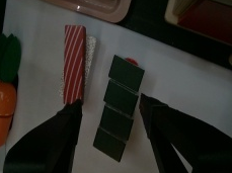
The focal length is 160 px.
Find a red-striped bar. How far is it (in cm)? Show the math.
Pixel: (74, 63)
Edges: (63, 64), (84, 65)
Apparent size = sqrt((84 - 63)^2 + (65 - 64)^2) = 21 px
Physical size ≈ 2.7 cm
Depth = focal length * physical size / apparent size = 160 * 2.7 / 21 = 20.6 cm
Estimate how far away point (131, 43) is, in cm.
21.8
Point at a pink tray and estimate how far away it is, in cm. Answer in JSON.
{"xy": [64, 2], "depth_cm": 22.9}
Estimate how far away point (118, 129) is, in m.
0.20
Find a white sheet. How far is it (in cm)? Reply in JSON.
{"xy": [33, 94], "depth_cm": 25.9}
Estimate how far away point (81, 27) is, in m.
0.20
